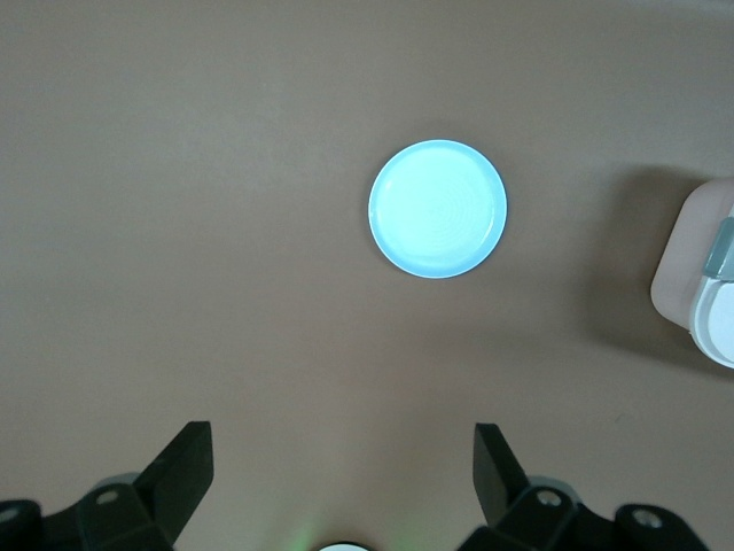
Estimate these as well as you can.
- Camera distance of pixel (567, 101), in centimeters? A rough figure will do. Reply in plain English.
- The z-distance from the camera to pixel (567, 101) is 58 cm.
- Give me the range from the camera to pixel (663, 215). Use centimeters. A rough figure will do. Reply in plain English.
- Pixel (663, 215) has a depth from the camera of 60 cm.
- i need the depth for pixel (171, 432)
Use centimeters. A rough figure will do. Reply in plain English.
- Measured from the camera, pixel (171, 432) is 71 cm away.
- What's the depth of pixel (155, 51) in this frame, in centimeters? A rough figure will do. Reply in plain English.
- From the lens, pixel (155, 51) is about 61 cm away.
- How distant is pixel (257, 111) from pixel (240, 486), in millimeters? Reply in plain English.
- Pixel (240, 486) and pixel (257, 111) are 577 mm apart.
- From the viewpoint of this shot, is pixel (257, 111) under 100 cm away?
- yep
